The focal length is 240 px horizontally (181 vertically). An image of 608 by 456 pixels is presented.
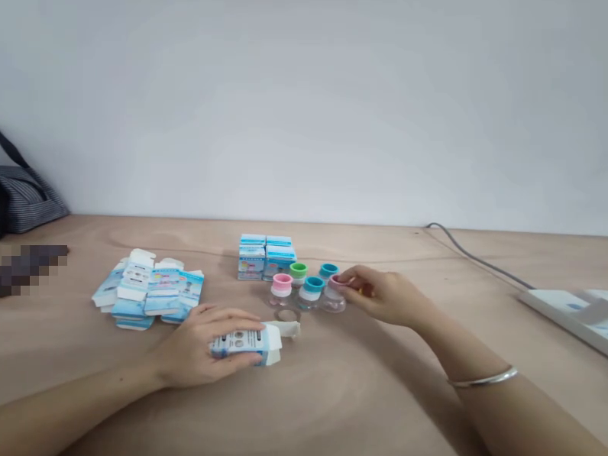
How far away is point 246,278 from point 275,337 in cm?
16.2

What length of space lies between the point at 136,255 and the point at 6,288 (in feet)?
0.795

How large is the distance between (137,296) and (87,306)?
11.3 cm

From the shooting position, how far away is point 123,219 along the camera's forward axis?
1.886 feet

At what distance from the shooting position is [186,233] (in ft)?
1.775

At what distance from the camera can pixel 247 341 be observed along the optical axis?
0.253 meters

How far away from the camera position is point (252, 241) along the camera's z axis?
422 millimetres

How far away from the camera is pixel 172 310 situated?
0.930 feet

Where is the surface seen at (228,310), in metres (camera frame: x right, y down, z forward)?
(-0.085, 0.126, 0.264)

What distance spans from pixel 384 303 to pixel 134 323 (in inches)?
12.17

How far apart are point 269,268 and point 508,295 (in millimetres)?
418

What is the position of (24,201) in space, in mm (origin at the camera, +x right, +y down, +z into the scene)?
(-584, -77, 403)

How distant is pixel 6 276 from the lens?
1.005 ft

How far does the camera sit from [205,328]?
0.727 ft

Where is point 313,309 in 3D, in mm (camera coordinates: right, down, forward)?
(13, 163, 373)

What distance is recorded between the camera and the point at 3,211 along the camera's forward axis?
37.7 centimetres

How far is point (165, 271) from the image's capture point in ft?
1.144
